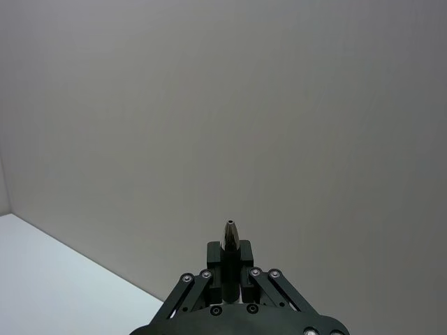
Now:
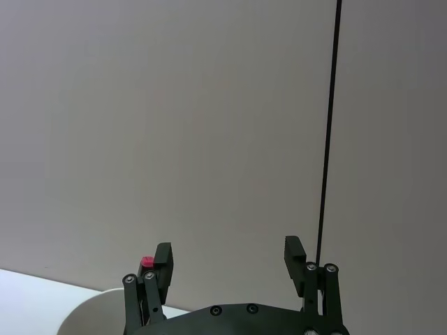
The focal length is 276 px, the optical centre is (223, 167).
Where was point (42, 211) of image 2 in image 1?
[147, 227]
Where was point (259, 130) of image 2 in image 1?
[430, 201]
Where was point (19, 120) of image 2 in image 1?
[143, 140]
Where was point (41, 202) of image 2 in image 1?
[147, 219]
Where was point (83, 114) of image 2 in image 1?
[207, 144]
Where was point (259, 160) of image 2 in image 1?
[421, 237]
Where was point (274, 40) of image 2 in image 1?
out of view
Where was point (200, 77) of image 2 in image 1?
[358, 128]
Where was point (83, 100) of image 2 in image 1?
[210, 131]
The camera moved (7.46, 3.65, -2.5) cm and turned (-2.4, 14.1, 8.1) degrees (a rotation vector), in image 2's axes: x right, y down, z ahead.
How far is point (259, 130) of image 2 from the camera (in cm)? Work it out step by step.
Same point in image 1: (430, 201)
Lens distortion: small
Without the rotation = (430, 201) rotated by (2.4, -14.1, -8.1) degrees = (340, 164)
Shift in x = 340 - 259 = 81 px
Pixels from centre = 340 - 223 = 117 px
Depth = (focal length · move right - pixels from centre · move ahead) / shift = (276 · 7.46 - 117 · (-2.5)) / 81 = (2058.96 - (-292.5)) / 81 = 2351.46 / 81 = 29.0 cm
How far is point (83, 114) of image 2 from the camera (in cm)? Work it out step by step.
Same point in image 1: (207, 144)
Lens distortion: small
Without the rotation = (207, 144) rotated by (2.4, -14.1, -8.1) degrees = (132, 139)
Shift in x = 132 - 83 = 49 px
Pixels from centre = 132 - 223 = -91 px
Depth = (focal length · move right - pixels from centre · move ahead) / shift = (276 · 7.46 - (-91) · (-2.5)) / 49 = (2058.96 - 227.5) / 49 = 1831.46 / 49 = 37.4 cm
